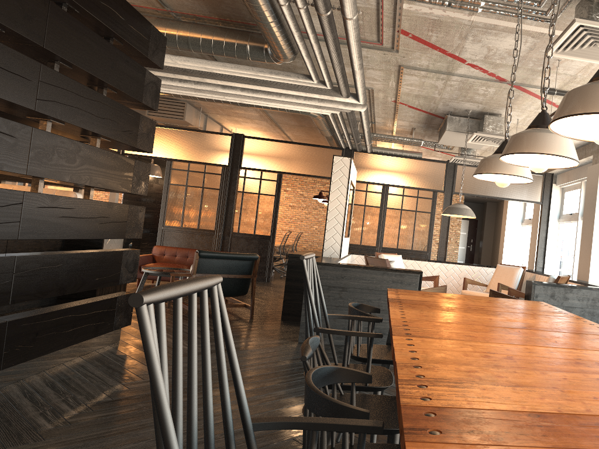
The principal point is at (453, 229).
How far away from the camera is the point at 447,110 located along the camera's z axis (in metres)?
7.19

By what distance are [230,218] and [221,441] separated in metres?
7.00

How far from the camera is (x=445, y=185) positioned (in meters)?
9.35

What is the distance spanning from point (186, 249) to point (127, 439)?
6290 millimetres

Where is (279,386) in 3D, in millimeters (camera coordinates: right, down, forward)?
(-1251, 1131, 3509)

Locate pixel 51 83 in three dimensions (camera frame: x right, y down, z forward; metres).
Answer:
(-2.49, -0.90, 3.01)

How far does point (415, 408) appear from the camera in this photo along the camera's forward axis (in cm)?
103

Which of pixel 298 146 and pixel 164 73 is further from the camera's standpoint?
pixel 298 146

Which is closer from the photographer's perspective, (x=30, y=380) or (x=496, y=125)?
(x=30, y=380)

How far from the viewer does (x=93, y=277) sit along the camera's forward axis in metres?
3.69

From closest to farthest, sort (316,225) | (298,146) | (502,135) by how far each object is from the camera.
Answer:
(502,135)
(298,146)
(316,225)

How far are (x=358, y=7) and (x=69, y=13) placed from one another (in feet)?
6.76

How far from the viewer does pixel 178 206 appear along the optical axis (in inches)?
380

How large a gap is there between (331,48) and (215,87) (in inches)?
98.3

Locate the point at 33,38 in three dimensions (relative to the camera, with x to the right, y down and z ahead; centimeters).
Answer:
(-244, -111, 282)

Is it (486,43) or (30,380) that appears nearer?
(30,380)

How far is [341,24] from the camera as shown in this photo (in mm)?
4583

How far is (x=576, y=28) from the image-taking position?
3.39m

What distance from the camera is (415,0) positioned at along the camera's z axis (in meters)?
3.54

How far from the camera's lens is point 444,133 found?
7.58m

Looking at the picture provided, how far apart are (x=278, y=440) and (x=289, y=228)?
1158cm

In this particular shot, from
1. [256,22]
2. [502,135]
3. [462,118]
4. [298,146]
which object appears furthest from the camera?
[298,146]

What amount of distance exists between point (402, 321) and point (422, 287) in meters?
5.19
